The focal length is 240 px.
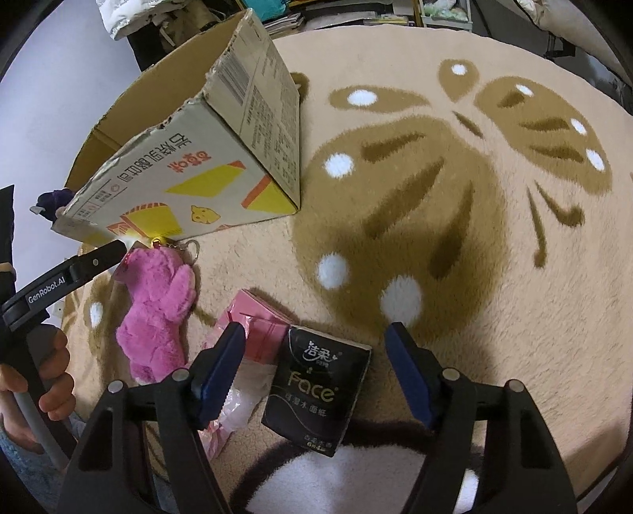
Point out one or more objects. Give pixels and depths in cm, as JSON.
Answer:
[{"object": "black tissue pack", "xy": [316, 391], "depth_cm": 11.1}, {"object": "beige rug", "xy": [435, 197], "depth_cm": 14.0}, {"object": "pink plush", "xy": [154, 312], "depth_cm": 15.0}, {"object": "pink tissue pack", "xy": [253, 336], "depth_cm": 12.7}]

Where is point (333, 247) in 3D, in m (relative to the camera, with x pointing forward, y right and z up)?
(0.153, 0.011, 0.009)

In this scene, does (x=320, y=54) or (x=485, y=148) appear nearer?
(x=485, y=148)

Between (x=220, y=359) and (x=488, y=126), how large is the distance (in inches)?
9.11

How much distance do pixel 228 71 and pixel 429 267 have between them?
0.486 ft

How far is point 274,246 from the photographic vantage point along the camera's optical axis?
167mm

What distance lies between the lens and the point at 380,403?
11.5 centimetres

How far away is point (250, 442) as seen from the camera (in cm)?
13.0

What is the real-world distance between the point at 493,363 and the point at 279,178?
161 millimetres

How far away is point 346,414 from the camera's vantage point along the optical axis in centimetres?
10.2

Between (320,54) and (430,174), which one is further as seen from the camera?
(320,54)

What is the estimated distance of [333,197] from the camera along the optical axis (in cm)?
16.2

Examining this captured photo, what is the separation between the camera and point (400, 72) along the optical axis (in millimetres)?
185

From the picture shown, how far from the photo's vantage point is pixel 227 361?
83 millimetres

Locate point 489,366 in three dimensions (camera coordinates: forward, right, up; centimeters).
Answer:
(9.9, 9.4, -5.7)

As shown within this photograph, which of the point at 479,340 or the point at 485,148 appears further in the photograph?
the point at 485,148

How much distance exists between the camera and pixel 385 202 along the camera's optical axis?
14.9 cm

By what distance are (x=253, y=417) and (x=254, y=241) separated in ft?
0.411
